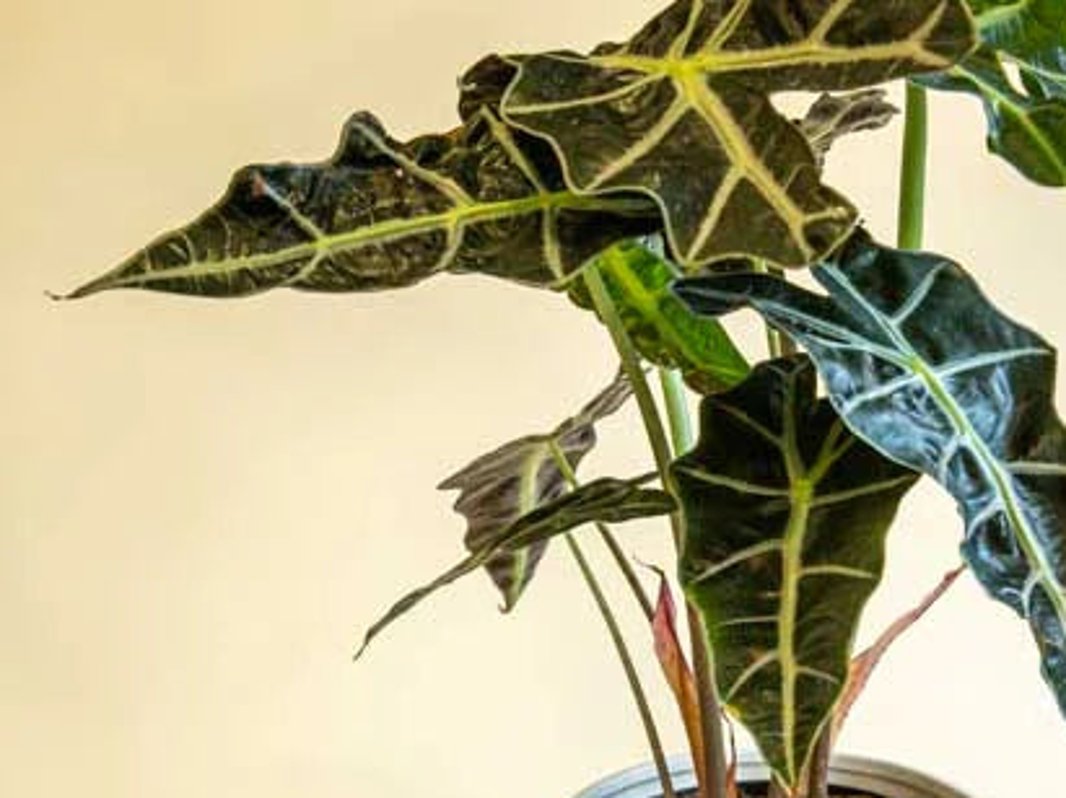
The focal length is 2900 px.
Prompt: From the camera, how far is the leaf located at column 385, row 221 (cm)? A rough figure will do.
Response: 80

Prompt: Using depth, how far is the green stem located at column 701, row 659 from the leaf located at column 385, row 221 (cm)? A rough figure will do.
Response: 17

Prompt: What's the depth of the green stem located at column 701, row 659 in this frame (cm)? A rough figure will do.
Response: 89

